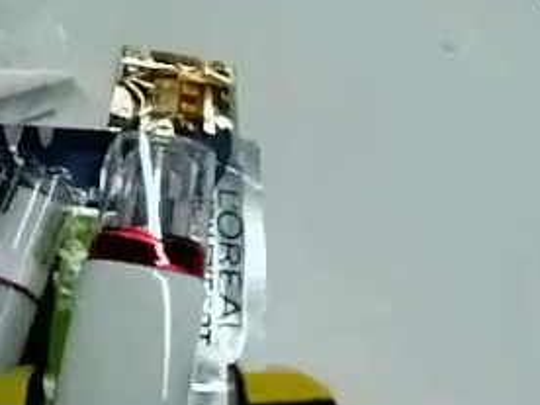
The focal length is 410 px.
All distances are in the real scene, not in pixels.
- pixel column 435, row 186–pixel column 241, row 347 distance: 0.148 m
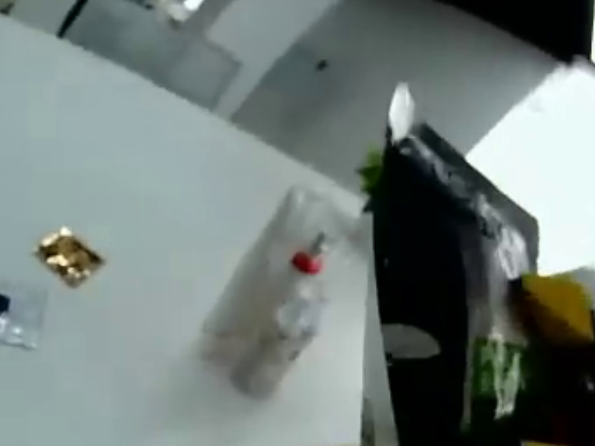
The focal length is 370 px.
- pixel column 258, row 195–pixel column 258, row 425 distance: 0.609 m
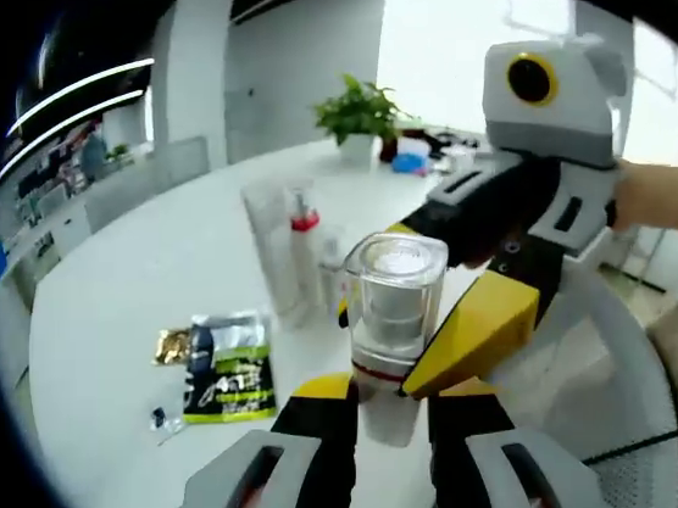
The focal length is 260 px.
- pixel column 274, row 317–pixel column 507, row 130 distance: 0.328 m
